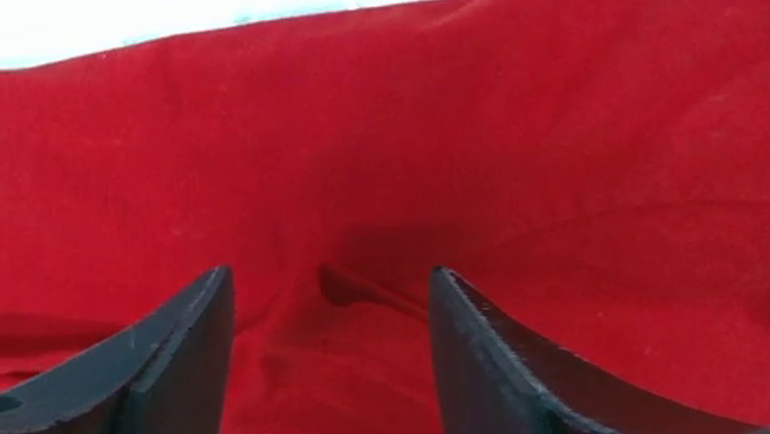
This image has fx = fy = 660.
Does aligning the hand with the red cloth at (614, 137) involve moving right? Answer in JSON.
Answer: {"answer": true}
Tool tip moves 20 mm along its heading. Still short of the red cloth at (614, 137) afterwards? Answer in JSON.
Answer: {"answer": true}
